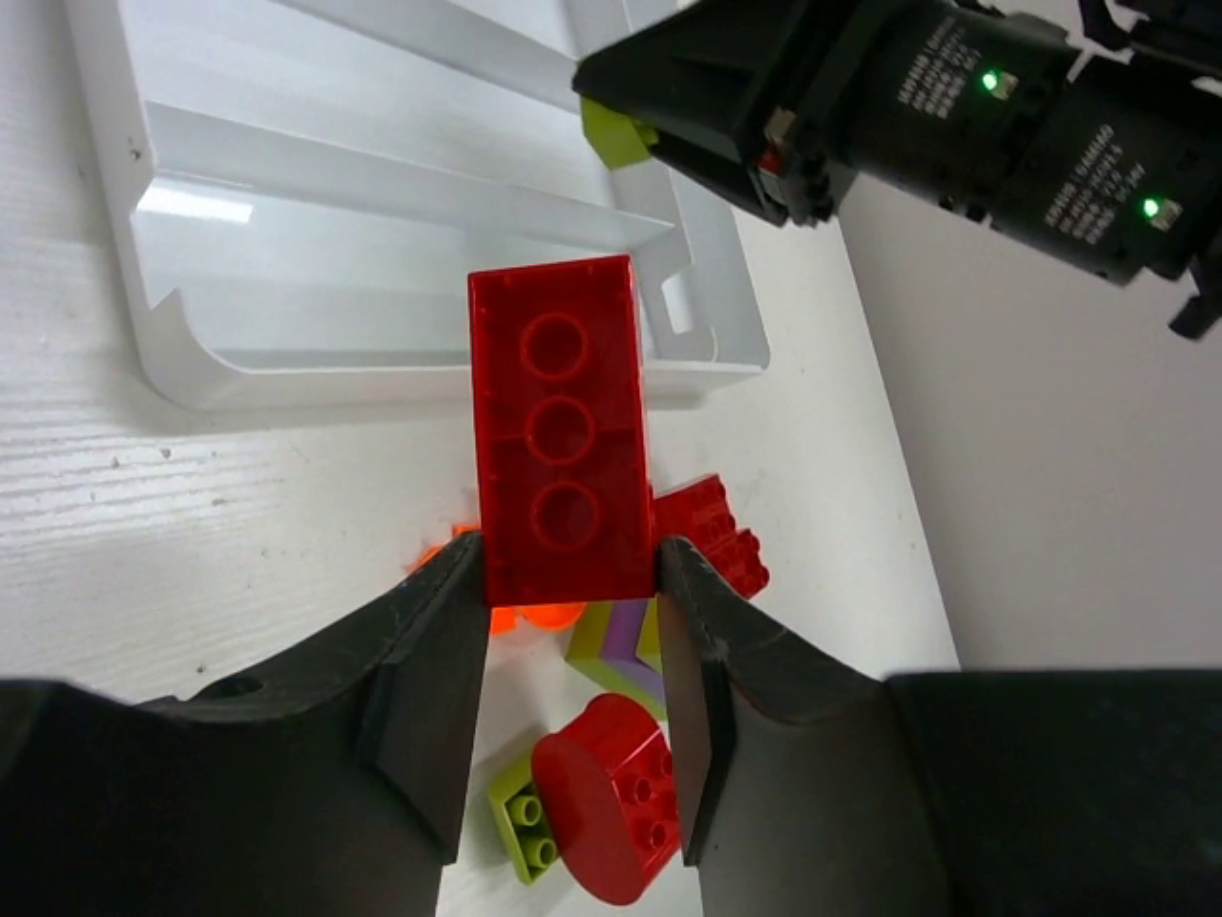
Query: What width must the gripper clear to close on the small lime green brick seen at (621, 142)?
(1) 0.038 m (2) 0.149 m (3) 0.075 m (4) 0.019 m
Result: (4) 0.019 m
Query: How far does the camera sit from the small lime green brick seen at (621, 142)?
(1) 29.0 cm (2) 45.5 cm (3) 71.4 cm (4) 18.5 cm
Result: (1) 29.0 cm
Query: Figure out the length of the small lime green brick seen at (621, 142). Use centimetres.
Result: 2.8 cm
